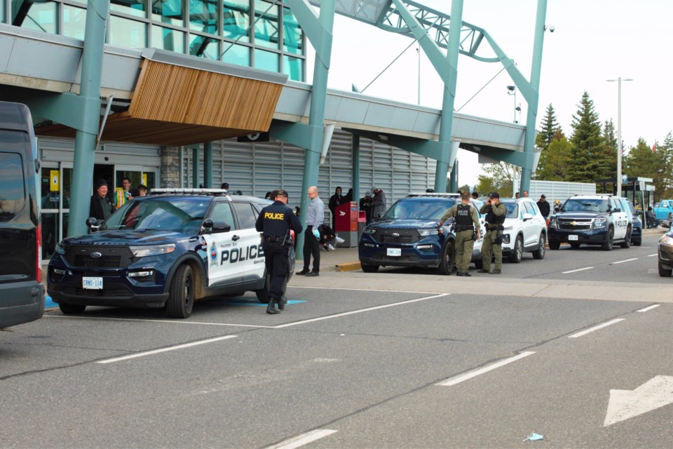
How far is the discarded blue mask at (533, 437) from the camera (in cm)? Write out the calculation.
Endpoints: (524, 439), (543, 439)
True size: about 12.6 cm
Size in pixels = 543 - 524 = 19 px
Focal length: about 900 px
Distance = focal length * true size / size in pixels = 900 * 12.6 / 19 = 596.8 cm
